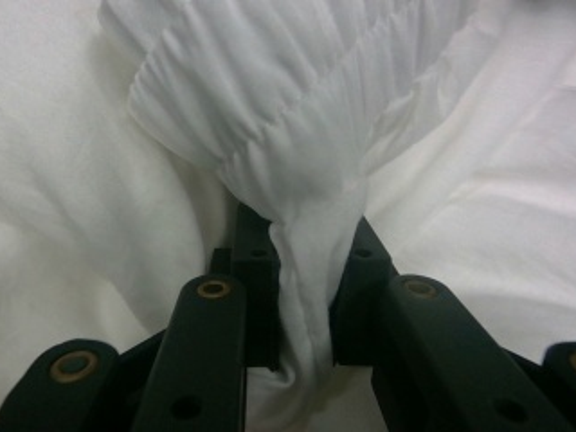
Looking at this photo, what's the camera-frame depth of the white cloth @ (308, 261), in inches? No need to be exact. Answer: 3 in
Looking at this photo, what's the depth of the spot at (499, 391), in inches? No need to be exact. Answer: 2 in
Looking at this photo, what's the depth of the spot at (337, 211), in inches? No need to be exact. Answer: 4 in
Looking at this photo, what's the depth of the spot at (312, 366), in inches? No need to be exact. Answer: 3 in
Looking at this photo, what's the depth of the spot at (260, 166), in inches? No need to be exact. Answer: 3 in
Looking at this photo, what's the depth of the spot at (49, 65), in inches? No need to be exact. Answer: 5 in
